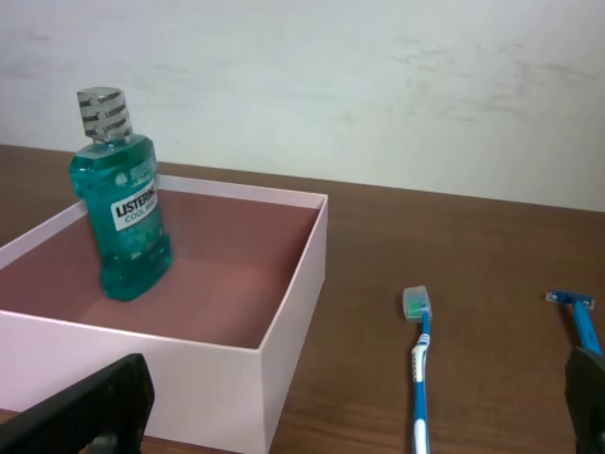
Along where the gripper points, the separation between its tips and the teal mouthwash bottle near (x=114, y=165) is 22.4 cm.
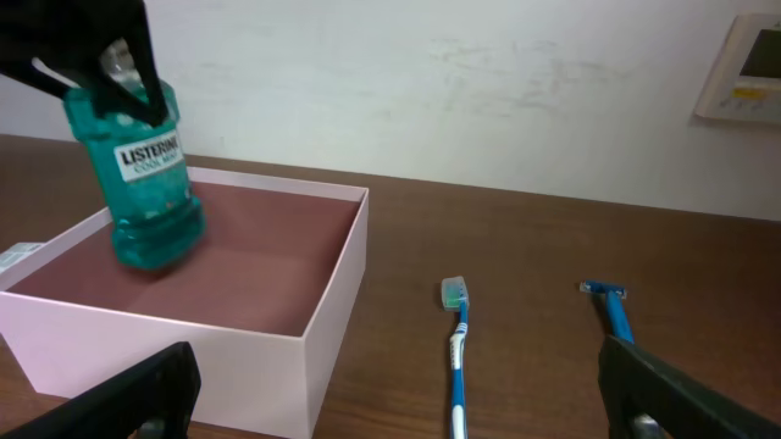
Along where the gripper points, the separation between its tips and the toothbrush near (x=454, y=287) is 24.1 cm.
